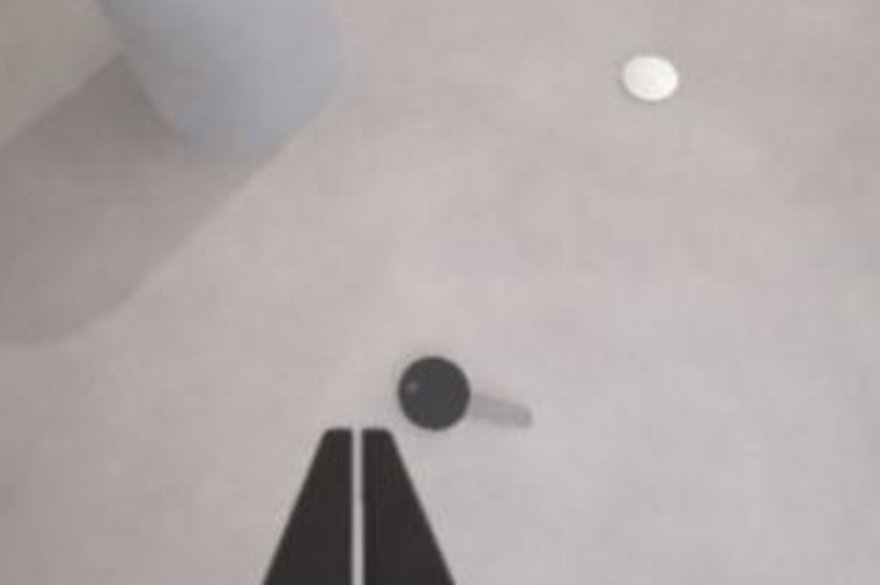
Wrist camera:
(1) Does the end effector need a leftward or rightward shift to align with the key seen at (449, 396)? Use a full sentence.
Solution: The lateral correction needed for the key seen at (449, 396) is to the right.
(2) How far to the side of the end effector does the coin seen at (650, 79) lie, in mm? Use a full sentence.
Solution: To be in line with the coin seen at (650, 79), the fingertips should slide 114 mm right.
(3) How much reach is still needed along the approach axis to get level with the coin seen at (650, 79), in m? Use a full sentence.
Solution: The gripper's remaining advance to be level with the coin seen at (650, 79) is 0.205 m.
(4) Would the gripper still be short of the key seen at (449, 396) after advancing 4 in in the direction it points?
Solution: yes
